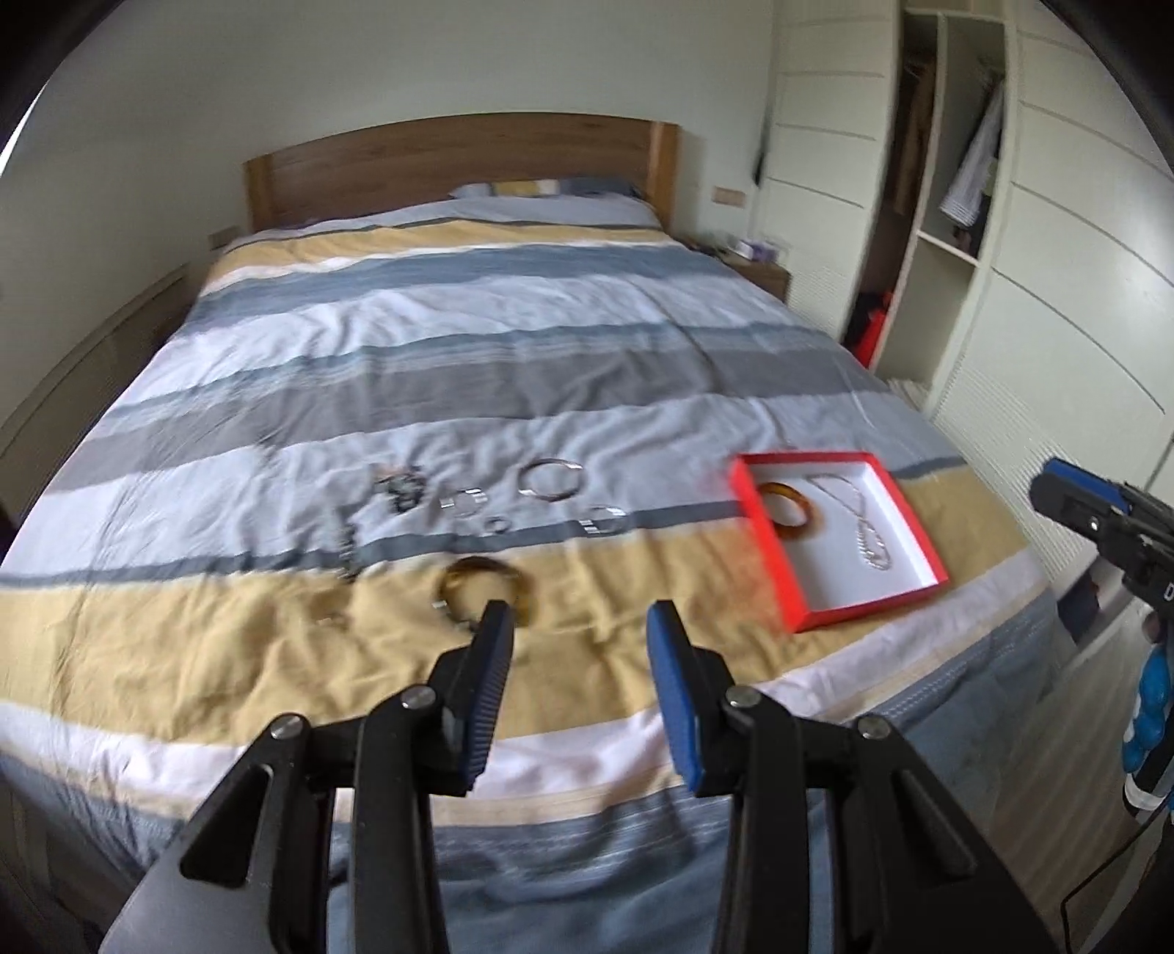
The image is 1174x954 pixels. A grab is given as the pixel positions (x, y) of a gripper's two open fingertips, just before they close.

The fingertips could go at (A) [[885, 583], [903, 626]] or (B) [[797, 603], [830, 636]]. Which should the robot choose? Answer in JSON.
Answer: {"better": "A", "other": "finger_hits_object"}

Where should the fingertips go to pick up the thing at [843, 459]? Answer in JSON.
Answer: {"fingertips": [[879, 587], [900, 622]]}

